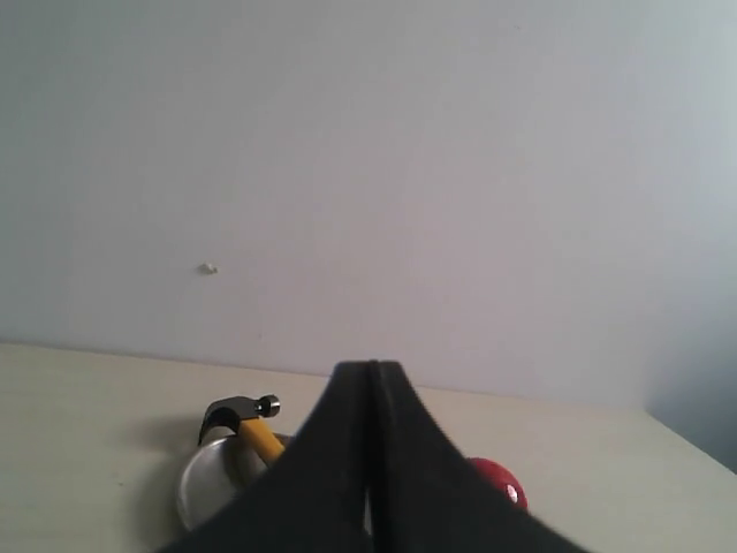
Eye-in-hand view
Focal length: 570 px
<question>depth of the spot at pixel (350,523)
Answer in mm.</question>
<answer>64 millimetres.</answer>
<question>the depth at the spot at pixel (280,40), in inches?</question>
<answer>24.0 inches.</answer>
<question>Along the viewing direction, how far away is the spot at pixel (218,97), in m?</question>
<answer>0.612 metres.</answer>
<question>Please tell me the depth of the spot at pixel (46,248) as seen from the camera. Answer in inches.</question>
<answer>24.1 inches.</answer>
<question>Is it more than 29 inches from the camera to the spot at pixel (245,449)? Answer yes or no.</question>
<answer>No.</answer>
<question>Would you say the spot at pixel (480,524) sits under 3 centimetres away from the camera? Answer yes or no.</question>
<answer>No.</answer>
